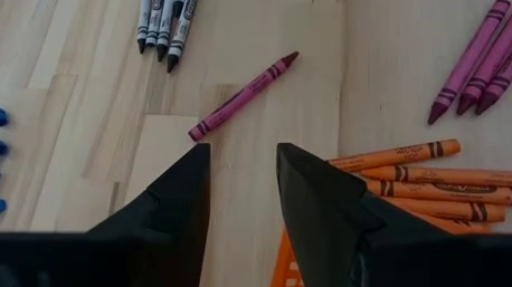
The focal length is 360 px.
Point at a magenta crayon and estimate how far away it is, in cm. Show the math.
Pixel: (257, 85)
Endpoints: (191, 138), (297, 54)
Apparent span = sqrt((297 - 191)^2 + (138 - 54)^2) = 135 px
True span: about 9.1 cm
Distance from the camera = focal length * true span / apparent span = 360 * 9.1 / 135 = 24.3 cm
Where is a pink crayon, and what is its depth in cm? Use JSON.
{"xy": [503, 45], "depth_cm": 20.8}
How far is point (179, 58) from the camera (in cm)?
27.5
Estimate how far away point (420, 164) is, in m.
0.200
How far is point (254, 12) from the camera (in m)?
0.272
